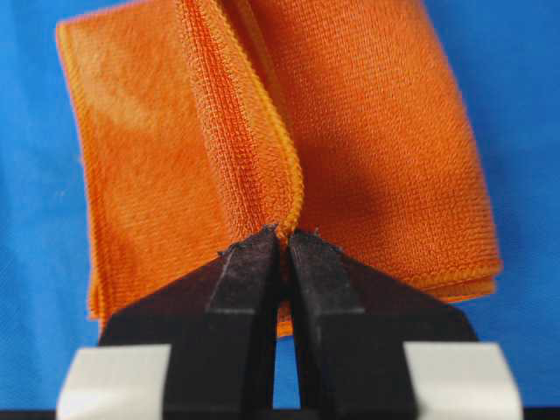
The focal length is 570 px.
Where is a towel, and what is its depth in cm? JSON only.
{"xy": [216, 108], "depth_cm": 18.7}
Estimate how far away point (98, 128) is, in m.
0.22
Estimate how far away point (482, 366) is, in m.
0.08
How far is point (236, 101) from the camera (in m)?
0.19
